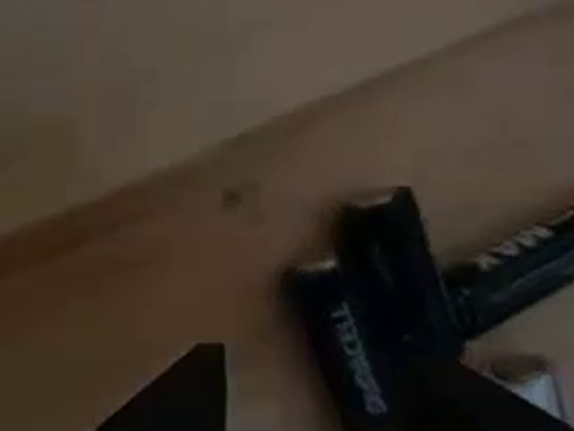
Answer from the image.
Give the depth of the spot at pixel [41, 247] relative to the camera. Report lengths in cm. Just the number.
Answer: 11.4
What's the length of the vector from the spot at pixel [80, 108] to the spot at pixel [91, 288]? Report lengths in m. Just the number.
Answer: 0.031
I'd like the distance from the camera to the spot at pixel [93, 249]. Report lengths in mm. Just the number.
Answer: 117
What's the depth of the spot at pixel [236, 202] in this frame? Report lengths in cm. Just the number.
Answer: 12.8
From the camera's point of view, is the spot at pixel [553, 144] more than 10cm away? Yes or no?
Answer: yes
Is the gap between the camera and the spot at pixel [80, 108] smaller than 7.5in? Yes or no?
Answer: yes
